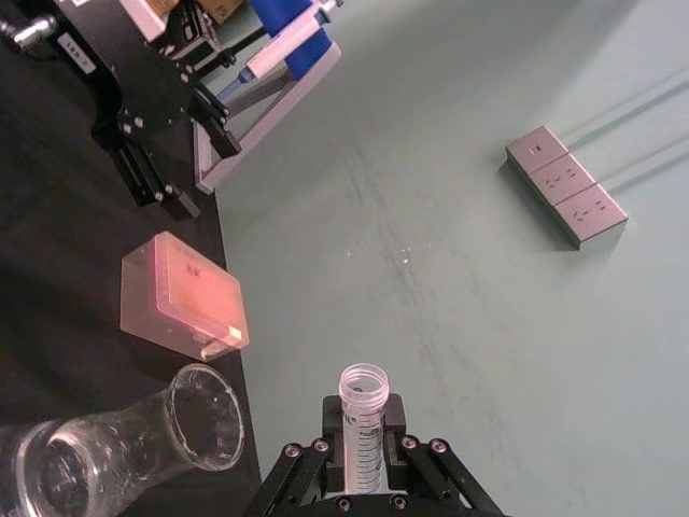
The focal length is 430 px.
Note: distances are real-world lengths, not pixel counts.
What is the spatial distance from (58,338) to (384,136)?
0.856 metres

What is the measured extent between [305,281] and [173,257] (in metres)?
0.566

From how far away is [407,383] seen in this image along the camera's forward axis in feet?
2.487

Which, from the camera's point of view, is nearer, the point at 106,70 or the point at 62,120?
the point at 106,70

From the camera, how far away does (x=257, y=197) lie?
3.652ft

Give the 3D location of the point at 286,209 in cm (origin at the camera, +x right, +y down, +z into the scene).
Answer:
(-13.9, -12.3, 104.8)

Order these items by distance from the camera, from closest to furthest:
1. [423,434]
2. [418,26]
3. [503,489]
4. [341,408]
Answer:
[341,408], [503,489], [423,434], [418,26]

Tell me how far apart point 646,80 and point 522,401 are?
0.663 metres

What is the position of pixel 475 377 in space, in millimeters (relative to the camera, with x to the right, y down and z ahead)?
(224, 200, 715)

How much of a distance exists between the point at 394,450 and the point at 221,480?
0.311 meters

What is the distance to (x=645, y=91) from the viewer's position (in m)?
0.806

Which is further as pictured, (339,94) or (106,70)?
(339,94)

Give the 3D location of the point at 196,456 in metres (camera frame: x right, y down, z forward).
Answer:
(-0.055, 0.074, 0.158)

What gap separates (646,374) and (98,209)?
2.451 ft

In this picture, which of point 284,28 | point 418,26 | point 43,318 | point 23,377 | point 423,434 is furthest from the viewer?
point 418,26

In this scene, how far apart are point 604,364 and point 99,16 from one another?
29.16 inches

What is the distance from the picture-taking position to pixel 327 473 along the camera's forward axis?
13.0 cm

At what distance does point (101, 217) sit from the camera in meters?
0.398

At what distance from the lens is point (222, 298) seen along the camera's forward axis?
0.422m

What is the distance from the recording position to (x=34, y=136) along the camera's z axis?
0.367m

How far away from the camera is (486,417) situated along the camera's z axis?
2.242 feet

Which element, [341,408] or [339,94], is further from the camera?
[339,94]

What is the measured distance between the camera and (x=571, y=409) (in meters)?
0.639
